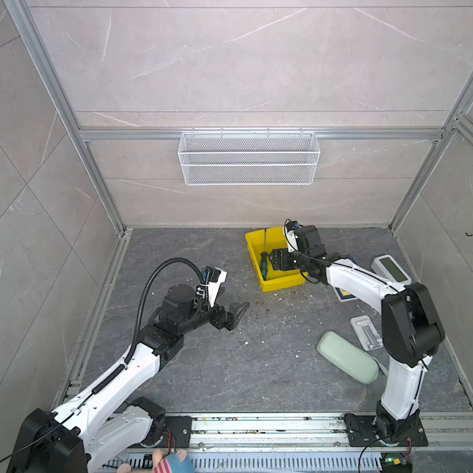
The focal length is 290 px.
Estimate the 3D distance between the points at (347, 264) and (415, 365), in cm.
24.0
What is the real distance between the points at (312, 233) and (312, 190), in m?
0.447
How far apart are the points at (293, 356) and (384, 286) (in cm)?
42.6
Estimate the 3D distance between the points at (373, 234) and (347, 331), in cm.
49.1
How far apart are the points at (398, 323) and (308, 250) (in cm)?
29.5
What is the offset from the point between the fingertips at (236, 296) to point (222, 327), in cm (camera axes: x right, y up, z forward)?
-3.1, -6.4, -7.9
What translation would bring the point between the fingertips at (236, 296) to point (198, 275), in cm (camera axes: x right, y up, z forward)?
-8.1, 6.8, -13.5
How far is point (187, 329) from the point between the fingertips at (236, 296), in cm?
17.8
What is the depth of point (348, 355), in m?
0.857
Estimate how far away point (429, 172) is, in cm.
104.1
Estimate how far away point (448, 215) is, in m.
0.964
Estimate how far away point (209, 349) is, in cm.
89.5
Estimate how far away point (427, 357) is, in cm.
54.9
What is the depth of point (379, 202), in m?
1.182
